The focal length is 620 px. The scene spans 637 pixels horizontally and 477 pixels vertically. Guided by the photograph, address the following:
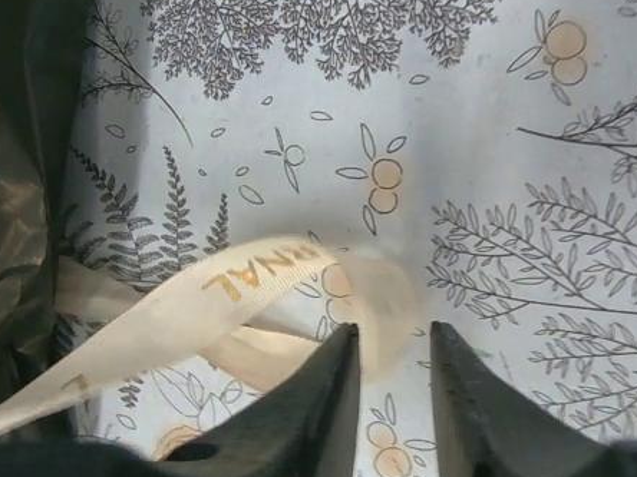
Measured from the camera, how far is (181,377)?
230mm

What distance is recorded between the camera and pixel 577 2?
0.154m

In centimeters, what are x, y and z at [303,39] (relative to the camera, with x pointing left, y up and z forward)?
(0.4, 6.0, 19.2)

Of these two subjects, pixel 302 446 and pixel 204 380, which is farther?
pixel 204 380

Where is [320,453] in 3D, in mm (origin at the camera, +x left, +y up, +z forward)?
(0, -32, 91)

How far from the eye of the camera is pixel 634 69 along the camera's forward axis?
0.490ft

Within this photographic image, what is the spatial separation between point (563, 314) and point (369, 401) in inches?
2.65

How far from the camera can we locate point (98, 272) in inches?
9.55

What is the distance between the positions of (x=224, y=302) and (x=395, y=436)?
69mm

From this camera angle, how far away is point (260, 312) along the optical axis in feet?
0.679

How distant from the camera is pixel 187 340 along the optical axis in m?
0.206

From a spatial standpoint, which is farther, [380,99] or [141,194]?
[141,194]

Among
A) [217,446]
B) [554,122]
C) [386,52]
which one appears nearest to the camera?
[217,446]

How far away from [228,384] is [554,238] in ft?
0.401

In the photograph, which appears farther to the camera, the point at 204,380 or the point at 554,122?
the point at 204,380

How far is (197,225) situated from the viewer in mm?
219

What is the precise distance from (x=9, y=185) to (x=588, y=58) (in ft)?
0.530

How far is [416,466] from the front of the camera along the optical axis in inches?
7.46

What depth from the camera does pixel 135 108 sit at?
22.5 cm

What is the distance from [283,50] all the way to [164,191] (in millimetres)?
65

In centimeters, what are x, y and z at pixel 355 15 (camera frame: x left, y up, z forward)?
(-1.1, 6.5, 18.4)

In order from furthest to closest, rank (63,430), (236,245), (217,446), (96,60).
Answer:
1. (63,430)
2. (96,60)
3. (236,245)
4. (217,446)
